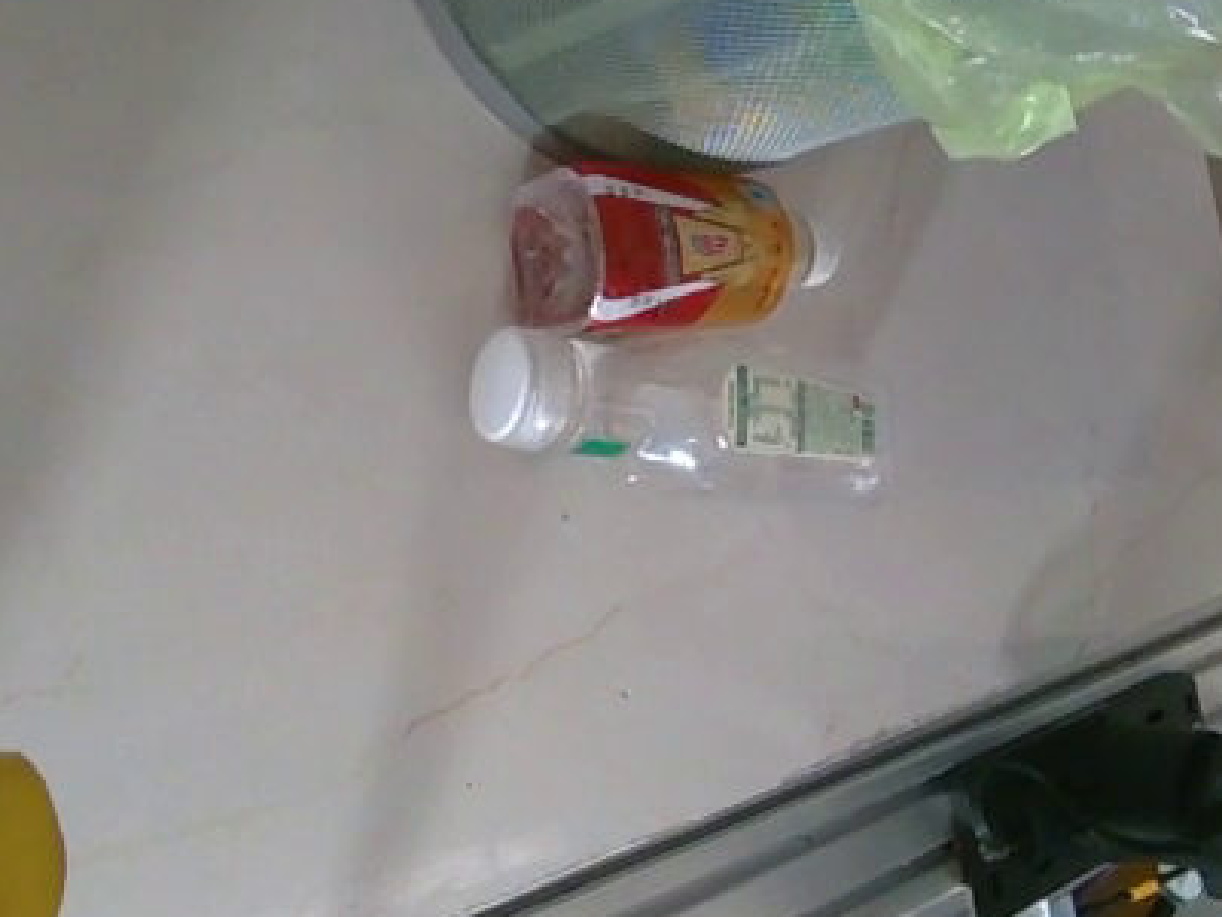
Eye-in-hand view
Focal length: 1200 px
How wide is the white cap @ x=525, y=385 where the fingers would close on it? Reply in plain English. I'd estimate 1.5 in.
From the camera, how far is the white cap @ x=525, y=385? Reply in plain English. Maybe 15.2 in.
